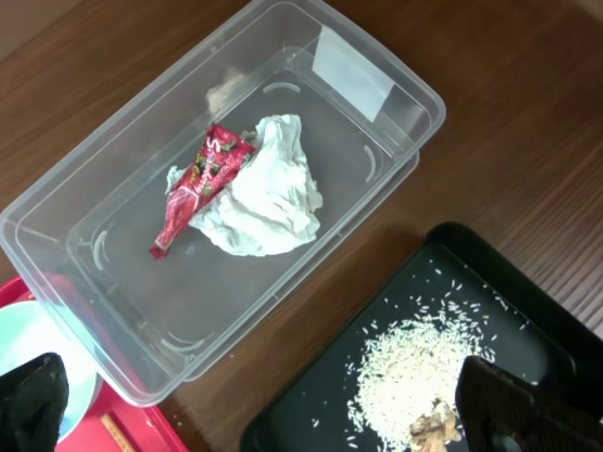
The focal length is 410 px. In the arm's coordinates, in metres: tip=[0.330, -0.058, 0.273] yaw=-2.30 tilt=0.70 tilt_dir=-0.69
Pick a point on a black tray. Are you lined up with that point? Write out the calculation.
Black tray: pixel (550, 352)
Spot straight below the gripper: (271, 348)
Gap right in the picture ~ 0.250 m
Gap up in the picture ~ -0.002 m
Picture right, in the arm's axes = (cos(yaw), sin(yaw)) = (cos(-2.30), sin(-2.30)) = (-0.666, -0.746)
Picture up, in the arm's axes = (-sin(yaw), cos(yaw)) = (0.746, -0.666)
Move = gap right * picture right + gap up * picture up = 0.250 * (-0.666, -0.746) + (-0.002) * (0.746, -0.666) = (-0.168, -0.185) m
New position = tip + move = (0.330, -0.058) + (-0.168, -0.185) = (0.162, -0.243) m
Distance to move = sqrt((-0.168)**2 + (-0.185)**2) = 0.250 m
Lined up (within 0.02 m)? 0.250 >= 0.02, so no
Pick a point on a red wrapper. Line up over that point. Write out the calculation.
Red wrapper: pixel (224, 152)
Spot straight below the gripper: (271, 348)
Gap right in the picture ~ -0.044 m
Gap up in the picture ~ 0.175 m
Picture right, in the arm's axes = (cos(yaw), sin(yaw)) = (cos(-2.30), sin(-2.30)) = (-0.666, -0.746)
Picture up, in the arm's axes = (-sin(yaw), cos(yaw)) = (0.746, -0.666)
Move = gap right * picture right + gap up * picture up = -0.044 * (-0.666, -0.746) + 0.175 * (0.746, -0.666) = (0.160, -0.084) m
New position = tip + move = (0.330, -0.058) + (0.160, -0.084) = (0.490, -0.142) m
Distance to move = sqrt(0.160**2 + (-0.084)**2) = 0.181 m
Lined up before moving (within 0.02 m)? 0.181 >= 0.02, so no
